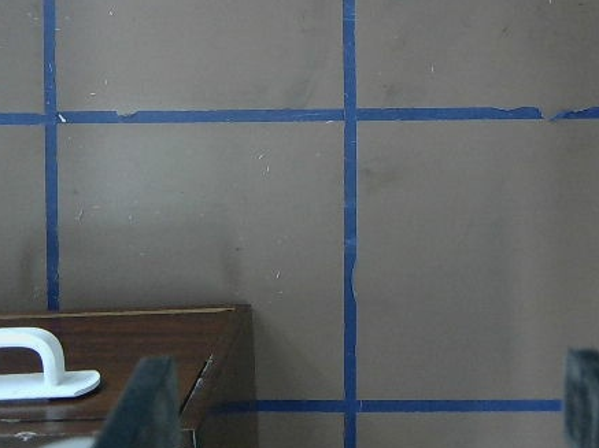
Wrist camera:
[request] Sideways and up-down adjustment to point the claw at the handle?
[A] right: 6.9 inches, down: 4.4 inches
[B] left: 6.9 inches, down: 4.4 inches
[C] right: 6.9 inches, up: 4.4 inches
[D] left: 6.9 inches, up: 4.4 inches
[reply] B
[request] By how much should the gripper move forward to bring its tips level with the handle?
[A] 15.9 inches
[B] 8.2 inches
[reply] B
